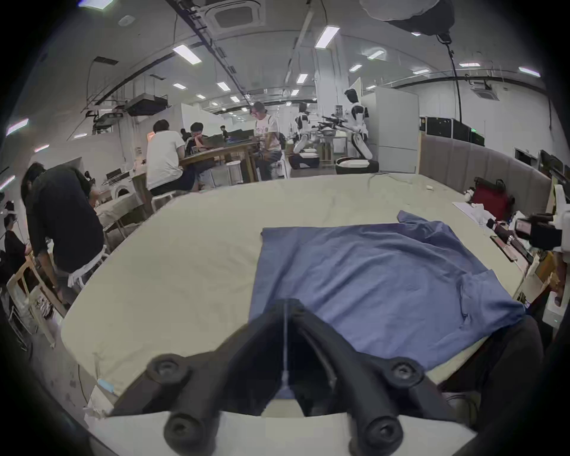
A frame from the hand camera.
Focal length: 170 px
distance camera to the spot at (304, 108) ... 3.1 metres.
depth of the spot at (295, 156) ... 3.5 metres.
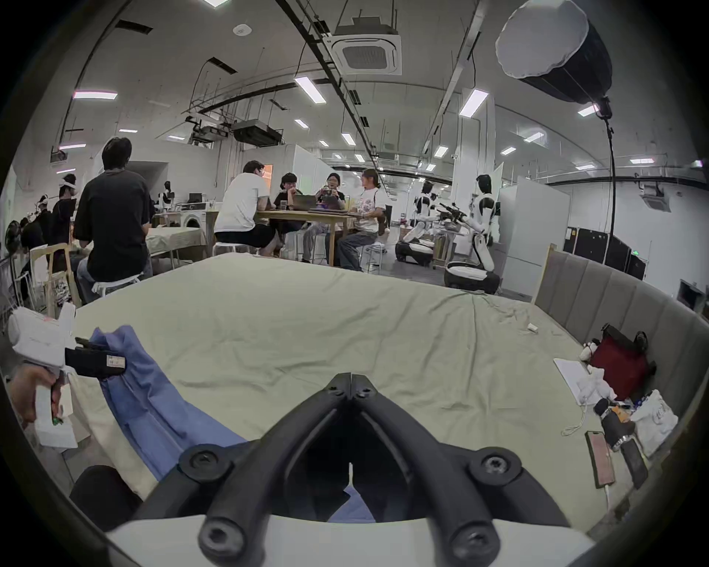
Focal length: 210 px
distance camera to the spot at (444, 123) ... 5.1 metres.
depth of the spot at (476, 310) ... 0.8 metres.
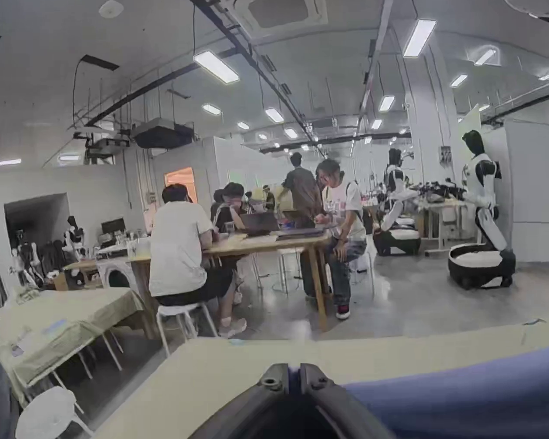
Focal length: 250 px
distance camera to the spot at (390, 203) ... 3.4 metres.
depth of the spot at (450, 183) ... 1.8 metres.
